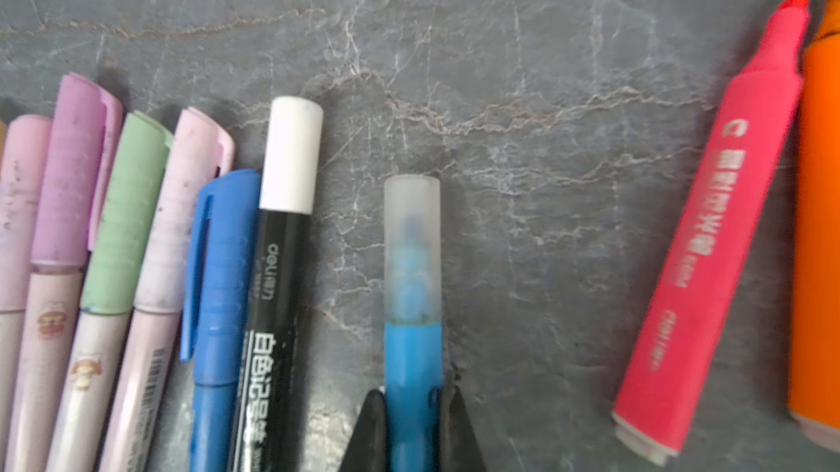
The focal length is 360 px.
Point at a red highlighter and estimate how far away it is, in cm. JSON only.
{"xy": [657, 401], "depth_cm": 8.9}
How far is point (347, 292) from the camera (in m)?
0.11
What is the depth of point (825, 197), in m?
0.09
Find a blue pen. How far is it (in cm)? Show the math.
Position in the image: (414, 343)
Endpoints: (384, 357), (441, 356)
Span in pixels = sqrt((441 - 384)^2 + (357 - 356)^2) = 57 px
True span: about 1.4 cm
Depth = focal length * true span / span in pixels = 360 * 1.4 / 57 = 8.8 cm
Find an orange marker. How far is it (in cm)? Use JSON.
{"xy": [839, 314], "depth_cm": 8.6}
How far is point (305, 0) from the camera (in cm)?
12.3
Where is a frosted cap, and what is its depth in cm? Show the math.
Position in the image: (421, 231)
Endpoints: (385, 250), (440, 250)
Span in pixels = 440 - 385 = 55 px
True span: about 1.4 cm
Depth = focal length * true span / span in pixels = 360 * 1.4 / 55 = 9.2 cm
